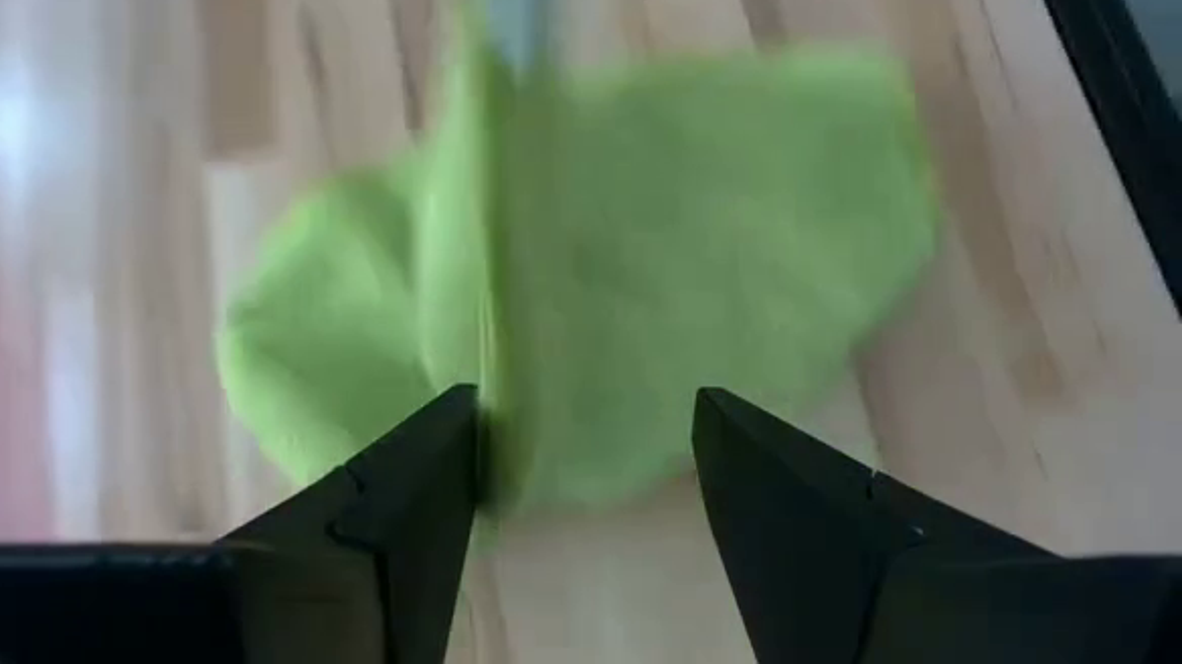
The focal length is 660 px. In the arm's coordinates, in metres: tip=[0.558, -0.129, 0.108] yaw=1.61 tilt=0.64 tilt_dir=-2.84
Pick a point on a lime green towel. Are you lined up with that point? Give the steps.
Lime green towel: at (644, 235)
Spot straight below the gripper: (636, 448)
Offset right in the image ≈ 0.007 m
Offset up in the image ≈ 0.067 m
Image right, in the arm's axes = (cos(yaw), sin(yaw)) = (cos(1.61), sin(1.61)) = (-0.039, 0.999)
Image up, in the arm's axes = (-sin(yaw), cos(yaw)) = (-0.999, -0.039)
Move = offset right × image right + offset up × image up = 0.007 × (-0.039, 0.999) + 0.067 × (-0.999, -0.039) = (-0.067, 0.004) m
Target = tip + move = (0.558, -0.129) + (-0.067, 0.004) = (0.491, -0.125) m
Distance to move = √((-0.067)² + 0.004²) = 0.067 m
Lined up (within 0.02 m)? 0.067 ≥ 0.02, so no
